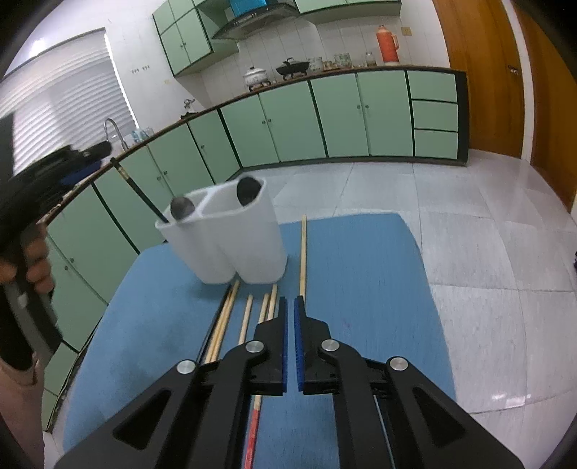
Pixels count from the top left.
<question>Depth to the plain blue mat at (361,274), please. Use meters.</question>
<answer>0.264</answer>
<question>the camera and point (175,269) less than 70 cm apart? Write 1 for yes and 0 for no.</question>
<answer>1</answer>
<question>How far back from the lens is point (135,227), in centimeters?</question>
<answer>124.9</answer>
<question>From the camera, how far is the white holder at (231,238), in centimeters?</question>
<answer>23.5</answer>
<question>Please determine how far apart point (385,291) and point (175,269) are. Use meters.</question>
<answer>0.355</answer>
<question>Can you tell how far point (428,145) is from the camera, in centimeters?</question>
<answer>130.5</answer>
